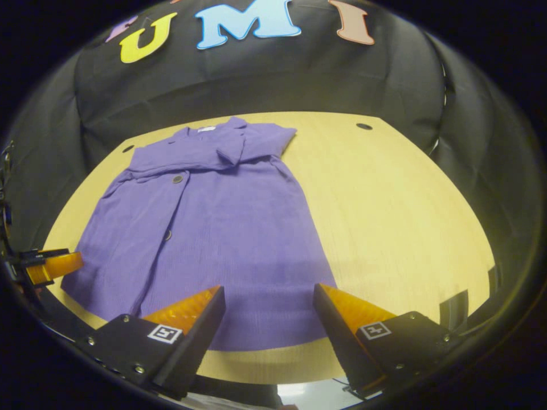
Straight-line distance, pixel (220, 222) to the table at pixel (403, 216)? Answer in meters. 0.270 meters
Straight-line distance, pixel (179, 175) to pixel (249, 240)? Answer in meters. 0.206 meters
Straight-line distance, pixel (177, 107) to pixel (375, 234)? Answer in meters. 0.765 meters
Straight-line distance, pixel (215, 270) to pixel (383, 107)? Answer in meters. 0.789 meters
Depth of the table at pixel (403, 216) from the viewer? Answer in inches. 9.0 inches
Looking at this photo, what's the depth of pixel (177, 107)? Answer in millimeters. 542 millimeters
